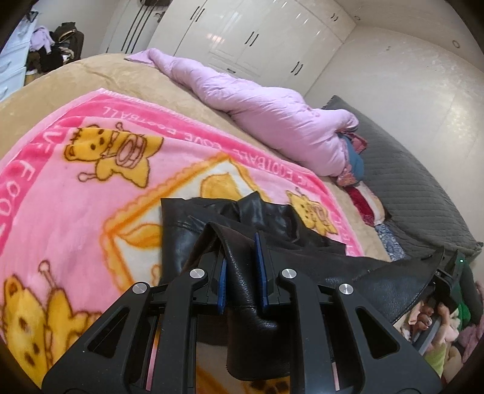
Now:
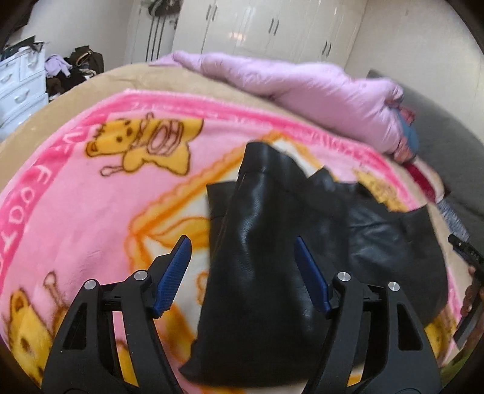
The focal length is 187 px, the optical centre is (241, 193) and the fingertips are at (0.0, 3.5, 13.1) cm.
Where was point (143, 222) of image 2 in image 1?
[113, 224]
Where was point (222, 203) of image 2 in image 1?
[172, 215]
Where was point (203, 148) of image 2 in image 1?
[160, 164]
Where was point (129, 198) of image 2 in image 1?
[102, 203]
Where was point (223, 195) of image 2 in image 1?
[173, 208]
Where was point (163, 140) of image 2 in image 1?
[128, 153]
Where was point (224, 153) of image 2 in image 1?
[177, 171]
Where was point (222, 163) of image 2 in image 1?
[174, 180]
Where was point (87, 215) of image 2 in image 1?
[69, 214]
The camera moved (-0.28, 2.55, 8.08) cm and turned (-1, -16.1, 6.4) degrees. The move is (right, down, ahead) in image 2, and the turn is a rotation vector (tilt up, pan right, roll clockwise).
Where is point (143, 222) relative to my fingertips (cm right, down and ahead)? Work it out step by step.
Same point in image 1: (113, 224)
Lens distortion: too large to triangulate
Depth: about 18.7 cm
Right of the camera: about -11.0 cm
Down from the camera: about 3.3 cm
Offset = (right, down, depth) - fingertips = (-11.0, 3.3, 18.7) - (0.0, 3.5, 13.1) = (-11.0, -0.2, 5.6) cm
Between the fingers? no
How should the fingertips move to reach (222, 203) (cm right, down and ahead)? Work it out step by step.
Same point in image 1: (172, 215)
Lens distortion: too large to triangulate
Depth: about 19.8 cm
Right of the camera = (x - centre x) * depth / focal length = (222 - 241) * 19.8 / 187 = -2.0 cm
Down from the camera = (y - centre y) * depth / focal length = (203 - 193) * 19.8 / 187 = 1.1 cm
Offset = (right, down, depth) - fingertips = (-2.0, 1.1, 19.8) - (0.0, 3.5, 13.1) = (-2.0, -2.4, 6.7) cm
Between the fingers? no
